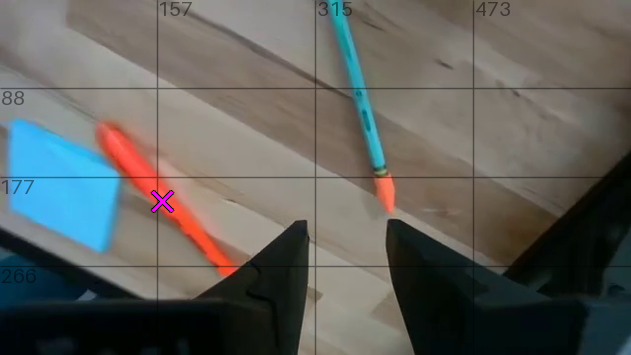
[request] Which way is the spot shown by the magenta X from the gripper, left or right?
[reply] left
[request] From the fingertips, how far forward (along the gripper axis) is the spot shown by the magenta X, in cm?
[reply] 10.1
